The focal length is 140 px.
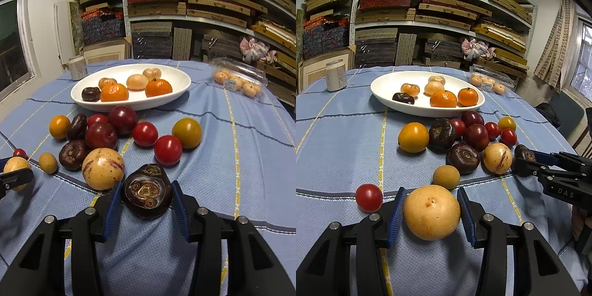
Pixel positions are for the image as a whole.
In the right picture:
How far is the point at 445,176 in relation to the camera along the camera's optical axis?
0.141m

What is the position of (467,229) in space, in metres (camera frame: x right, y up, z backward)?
(0.016, -0.051, -0.077)

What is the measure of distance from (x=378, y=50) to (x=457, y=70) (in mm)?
915

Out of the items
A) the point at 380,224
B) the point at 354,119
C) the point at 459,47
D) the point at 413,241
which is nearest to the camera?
the point at 380,224

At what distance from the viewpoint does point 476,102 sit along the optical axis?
284 mm

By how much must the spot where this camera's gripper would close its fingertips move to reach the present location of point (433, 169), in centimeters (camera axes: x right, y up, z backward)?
(-0.3, 1.5, -4.4)

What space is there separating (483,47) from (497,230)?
1532mm

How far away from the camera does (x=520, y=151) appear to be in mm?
195

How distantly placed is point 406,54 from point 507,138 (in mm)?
1301

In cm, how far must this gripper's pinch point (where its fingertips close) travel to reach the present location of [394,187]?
4.6

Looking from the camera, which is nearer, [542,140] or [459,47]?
[542,140]

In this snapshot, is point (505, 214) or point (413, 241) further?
point (505, 214)

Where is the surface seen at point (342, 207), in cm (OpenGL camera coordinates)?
(-10.4, -6.1, -10.7)

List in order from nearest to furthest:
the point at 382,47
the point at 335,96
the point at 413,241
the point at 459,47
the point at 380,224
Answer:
the point at 380,224, the point at 413,241, the point at 335,96, the point at 382,47, the point at 459,47

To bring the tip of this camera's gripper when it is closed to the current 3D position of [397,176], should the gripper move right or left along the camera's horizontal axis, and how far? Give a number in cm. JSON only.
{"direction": "left", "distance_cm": 4.3}

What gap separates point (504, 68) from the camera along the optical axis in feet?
4.101

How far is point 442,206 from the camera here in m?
0.091

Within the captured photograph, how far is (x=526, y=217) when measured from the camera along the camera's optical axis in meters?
0.144

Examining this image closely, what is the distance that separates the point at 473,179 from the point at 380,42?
1373 millimetres

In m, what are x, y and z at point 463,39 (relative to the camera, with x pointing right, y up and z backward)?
(0.233, 1.117, -1.112)

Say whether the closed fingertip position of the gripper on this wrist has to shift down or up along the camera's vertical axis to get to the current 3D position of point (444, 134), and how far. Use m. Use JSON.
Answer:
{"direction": "up", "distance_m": 0.059}

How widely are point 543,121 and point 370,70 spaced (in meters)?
0.681

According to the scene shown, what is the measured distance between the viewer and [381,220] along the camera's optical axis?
67 millimetres

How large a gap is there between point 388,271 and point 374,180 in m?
0.100

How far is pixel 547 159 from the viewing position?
18.2 centimetres

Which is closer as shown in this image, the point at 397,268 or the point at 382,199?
the point at 397,268

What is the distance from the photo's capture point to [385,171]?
15.4 cm
